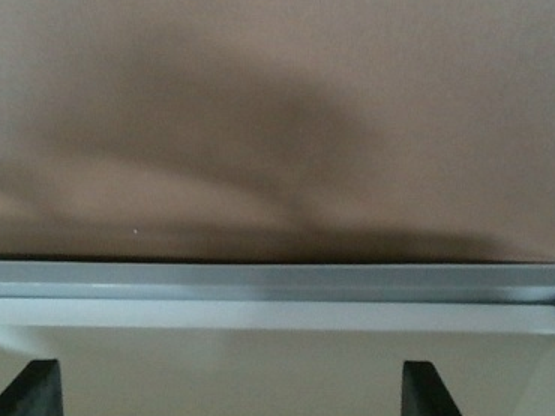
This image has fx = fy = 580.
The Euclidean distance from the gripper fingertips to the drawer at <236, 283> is 61 millimeters.
